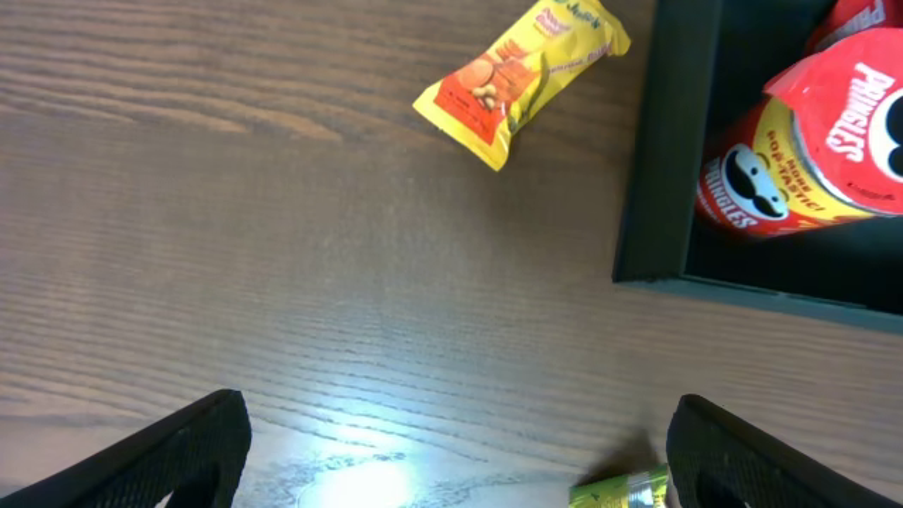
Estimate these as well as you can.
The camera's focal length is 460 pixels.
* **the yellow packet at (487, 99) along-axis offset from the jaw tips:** 19.2 cm
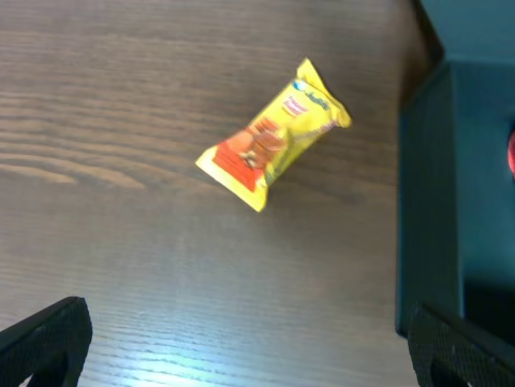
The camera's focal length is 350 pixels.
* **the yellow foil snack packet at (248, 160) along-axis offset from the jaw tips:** 17.8 cm
